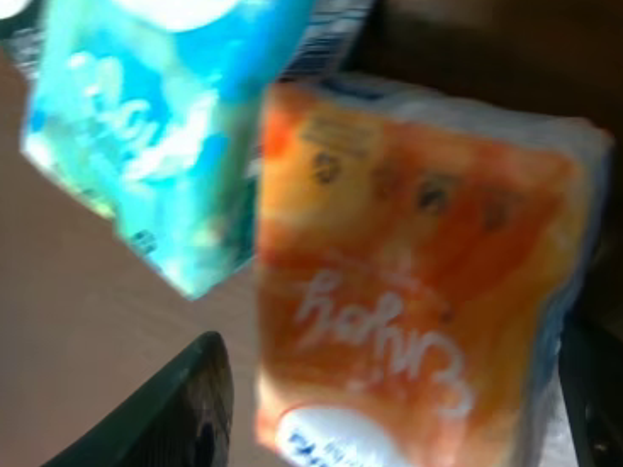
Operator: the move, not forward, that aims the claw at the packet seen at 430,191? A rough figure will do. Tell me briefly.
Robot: Correction is 0.01 meters to the right and 0.04 meters up.
